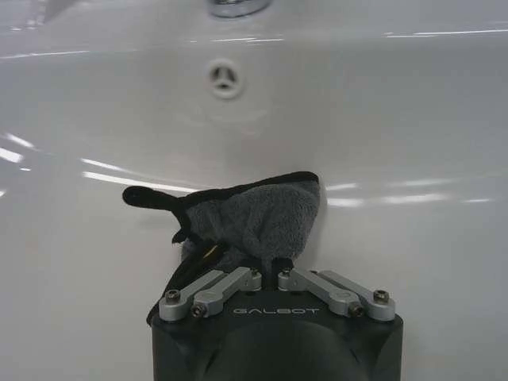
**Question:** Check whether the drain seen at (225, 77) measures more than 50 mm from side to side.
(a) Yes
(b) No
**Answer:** b

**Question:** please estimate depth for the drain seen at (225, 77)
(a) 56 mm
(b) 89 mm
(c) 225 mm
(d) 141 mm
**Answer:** c

